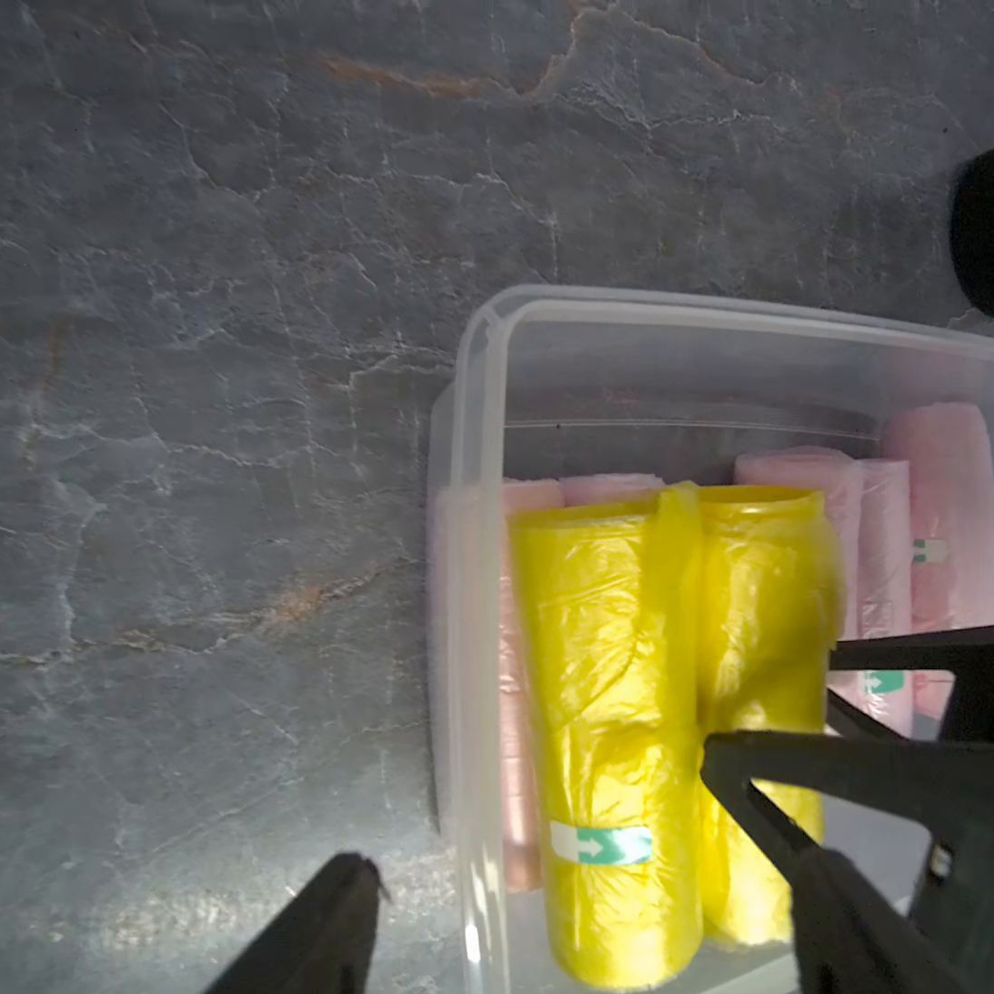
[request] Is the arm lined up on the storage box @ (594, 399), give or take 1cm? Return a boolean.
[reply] false
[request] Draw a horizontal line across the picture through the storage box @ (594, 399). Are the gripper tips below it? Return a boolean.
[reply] true
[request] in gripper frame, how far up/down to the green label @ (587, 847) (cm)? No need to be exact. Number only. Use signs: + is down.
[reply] 6
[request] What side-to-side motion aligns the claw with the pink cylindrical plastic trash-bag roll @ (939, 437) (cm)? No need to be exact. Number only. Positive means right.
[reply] 18
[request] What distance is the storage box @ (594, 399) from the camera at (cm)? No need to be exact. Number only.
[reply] 25
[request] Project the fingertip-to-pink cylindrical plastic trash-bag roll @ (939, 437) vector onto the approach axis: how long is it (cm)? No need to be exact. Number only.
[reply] 22
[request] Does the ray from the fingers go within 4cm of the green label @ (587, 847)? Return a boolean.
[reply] false
